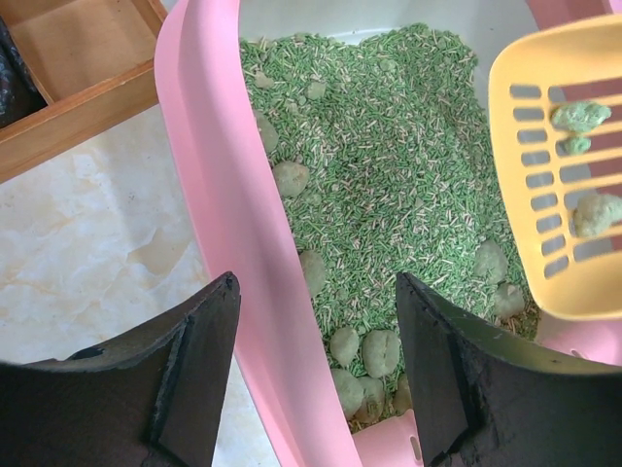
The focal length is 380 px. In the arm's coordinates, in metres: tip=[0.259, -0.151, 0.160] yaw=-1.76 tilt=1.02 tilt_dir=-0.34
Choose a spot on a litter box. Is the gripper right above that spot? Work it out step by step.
Litter box: pixel (243, 233)
Going straight down, the gripper lands at: (313, 283)
Offset right in the image ≈ -0.028 m
Offset up in the image ≈ 0.021 m
Image right, in the arm's axes = (cos(yaw), sin(yaw)) = (cos(-1.76), sin(-1.76)) = (-0.188, -0.982)
Image up, in the arm's axes = (-sin(yaw), cos(yaw)) = (0.982, -0.188)
Move = offset right × image right + offset up × image up = -0.028 × (-0.188, -0.982) + 0.021 × (0.982, -0.188) = (0.026, 0.024) m
Target = tip + move = (0.259, -0.151) + (0.026, 0.024) = (0.285, -0.127) m
Length of the move = √(0.026² + 0.024²) = 0.035 m
Lined up (within 0.02 m)? 0.035 ≥ 0.02, so no
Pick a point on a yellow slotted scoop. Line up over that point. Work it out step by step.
Yellow slotted scoop: pixel (575, 284)
Going straight down, the gripper lands at: (313, 283)
Offset right in the image ≈ 0.090 m
Offset up in the image ≈ -0.001 m
Image right, in the arm's axes = (cos(yaw), sin(yaw)) = (cos(-1.76), sin(-1.76)) = (-0.188, -0.982)
Image up, in the arm's axes = (-sin(yaw), cos(yaw)) = (0.982, -0.188)
Move = offset right × image right + offset up × image up = 0.090 × (-0.188, -0.982) + (-0.001) × (0.982, -0.188) = (-0.018, -0.088) m
Target = tip + move = (0.259, -0.151) + (-0.018, -0.088) = (0.241, -0.239) m
Length of the move = √((-0.018)² + (-0.088)²) = 0.090 m
Lined up before moving (within 0.02 m)? 0.090 ≥ 0.02, so no
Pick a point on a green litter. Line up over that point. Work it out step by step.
Green litter: pixel (400, 195)
Going straight down, the gripper lands at: (313, 283)
Offset right in the image ≈ 0.087 m
Offset up in the image ≈ 0.065 m
Image right, in the arm's axes = (cos(yaw), sin(yaw)) = (cos(-1.76), sin(-1.76)) = (-0.188, -0.982)
Image up, in the arm's axes = (-sin(yaw), cos(yaw)) = (0.982, -0.188)
Move = offset right × image right + offset up × image up = 0.087 × (-0.188, -0.982) + 0.065 × (0.982, -0.188) = (0.047, -0.098) m
Target = tip + move = (0.259, -0.151) + (0.047, -0.098) = (0.306, -0.249) m
Length of the move = √(0.047² + (-0.098)²) = 0.109 m
Lined up before moving (within 0.02 m)? 0.109 ≥ 0.02, so no
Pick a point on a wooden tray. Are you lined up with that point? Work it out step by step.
Wooden tray: pixel (85, 49)
Going straight down, the gripper lands at: (313, 283)
Offset right in the image ≈ -0.139 m
Offset up in the image ≈ 0.165 m
Image right, in the arm's axes = (cos(yaw), sin(yaw)) = (cos(-1.76), sin(-1.76)) = (-0.188, -0.982)
Image up, in the arm's axes = (-sin(yaw), cos(yaw)) = (0.982, -0.188)
Move = offset right × image right + offset up × image up = -0.139 × (-0.188, -0.982) + 0.165 × (0.982, -0.188) = (0.188, 0.105) m
Target = tip + move = (0.259, -0.151) + (0.188, 0.105) = (0.447, -0.046) m
Length of the move = √(0.188² + 0.105²) = 0.215 m
Lined up (within 0.02 m)? 0.215 ≥ 0.02, so no
